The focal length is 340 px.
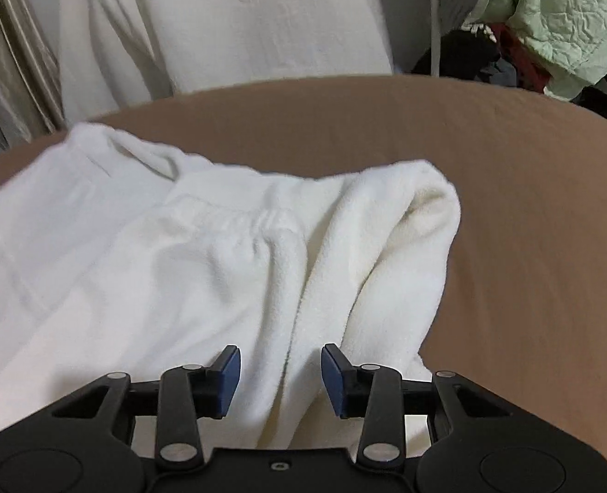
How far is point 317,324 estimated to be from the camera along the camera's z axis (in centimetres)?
14.4

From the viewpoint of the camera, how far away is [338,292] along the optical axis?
15.2cm

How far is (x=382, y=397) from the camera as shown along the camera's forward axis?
77 millimetres

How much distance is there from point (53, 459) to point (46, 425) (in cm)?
1.2

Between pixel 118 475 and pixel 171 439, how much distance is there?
1.5cm

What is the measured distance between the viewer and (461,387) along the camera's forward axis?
79 millimetres

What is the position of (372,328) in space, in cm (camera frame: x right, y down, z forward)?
(3.1, 3.6, 14.6)

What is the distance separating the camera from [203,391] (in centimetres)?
8.8

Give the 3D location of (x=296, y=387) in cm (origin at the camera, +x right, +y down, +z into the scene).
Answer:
(-0.2, 5.7, 13.1)

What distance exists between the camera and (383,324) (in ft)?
0.482

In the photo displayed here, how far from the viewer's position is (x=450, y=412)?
2.64 inches

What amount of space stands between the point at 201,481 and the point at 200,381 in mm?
47

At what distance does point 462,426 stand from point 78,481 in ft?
0.242

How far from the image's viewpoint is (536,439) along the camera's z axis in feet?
0.164

